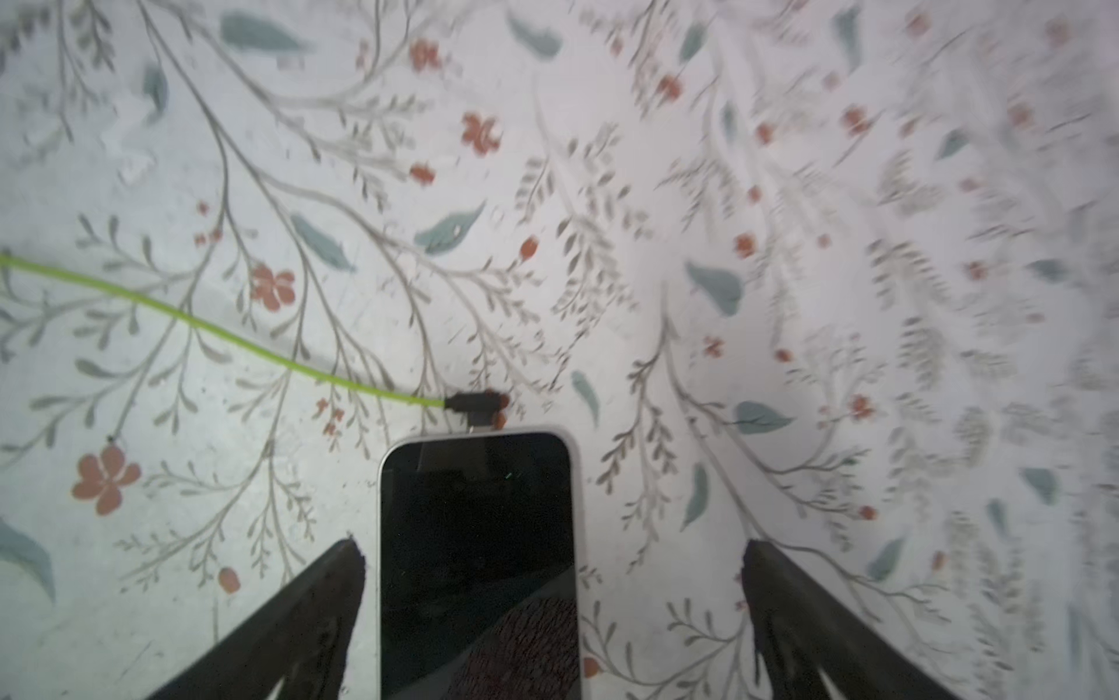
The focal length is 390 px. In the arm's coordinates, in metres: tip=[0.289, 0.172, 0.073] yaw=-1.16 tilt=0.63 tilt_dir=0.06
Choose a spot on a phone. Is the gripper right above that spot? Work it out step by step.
Phone: pixel (475, 557)
Spot straight below the gripper: (519, 502)
Offset right in the image ~ -0.016 m
Offset up in the image ~ -0.018 m
Image right, in the arm's axes = (cos(yaw), sin(yaw)) = (cos(-1.16), sin(-1.16)) = (0.399, -0.917)
Image up, in the arm's axes = (-sin(yaw), cos(yaw)) = (0.917, 0.399)
Move = offset right * image right + offset up * image up = -0.016 * (0.399, -0.917) + (-0.018) * (0.917, 0.399) = (-0.023, 0.007) m
New position = tip + move = (0.289, 0.172) + (-0.023, 0.007) = (0.266, 0.179) m
Length of the move = sqrt((-0.023)**2 + 0.007**2) = 0.024 m
Lined up (within 0.02 m)? 0.024 >= 0.02, so no
